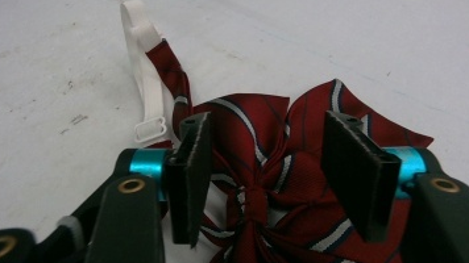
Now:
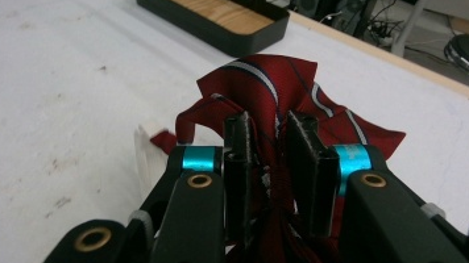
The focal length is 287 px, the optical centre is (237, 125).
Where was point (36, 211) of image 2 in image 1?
[50, 128]
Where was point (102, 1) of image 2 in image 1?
out of view
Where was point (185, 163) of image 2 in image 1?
on the gripper
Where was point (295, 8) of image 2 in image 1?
out of view
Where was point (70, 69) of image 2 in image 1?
[85, 0]
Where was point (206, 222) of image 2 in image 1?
on the gripper
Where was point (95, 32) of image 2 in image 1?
out of view
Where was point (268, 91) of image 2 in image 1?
moved
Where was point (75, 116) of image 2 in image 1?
[91, 41]
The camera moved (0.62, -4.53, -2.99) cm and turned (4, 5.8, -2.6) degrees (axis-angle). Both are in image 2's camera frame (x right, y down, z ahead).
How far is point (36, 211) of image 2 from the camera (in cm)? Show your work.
Match in image 1: (50, 128)
Lens distortion: small
With the camera's turn undone = (50, 128) rotated by (-4, -5.8, 2.6) degrees = (5, 139)
Parallax in y = 139 - 211 = -72 px
Pixels from centre = 139 - 125 = 14 px
Depth = (focal length * move down - pixels from centre * move ahead) / parallax = (287 * (-4.53) - 14 * (-2.99)) / (-72) = (-1300.11 - (-41.86)) / (-72) = -1258.25 / (-72) = 17.5 cm
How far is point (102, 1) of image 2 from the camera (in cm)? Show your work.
Match in image 1: out of view, so can't triangulate
Depth by eye ~ 38.0 cm
